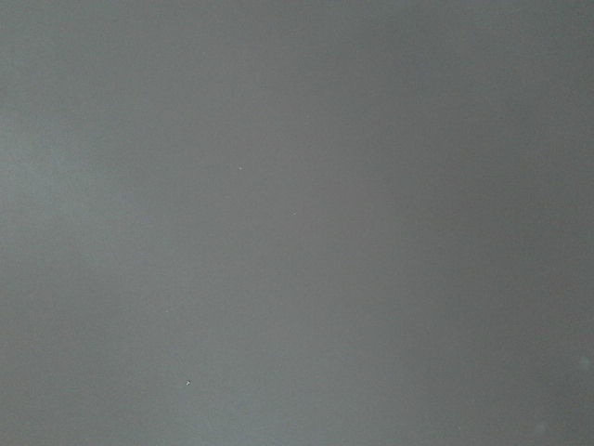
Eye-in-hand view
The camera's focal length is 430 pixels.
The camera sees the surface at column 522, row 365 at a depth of 359mm.
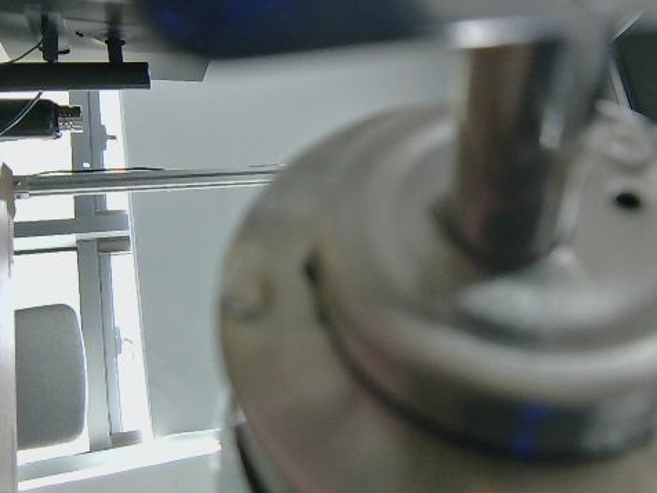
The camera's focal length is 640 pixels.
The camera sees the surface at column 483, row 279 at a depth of 118mm.
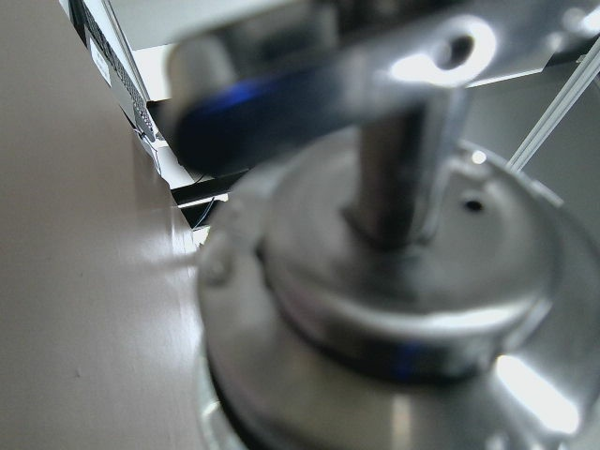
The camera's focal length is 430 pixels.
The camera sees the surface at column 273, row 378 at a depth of 118mm.
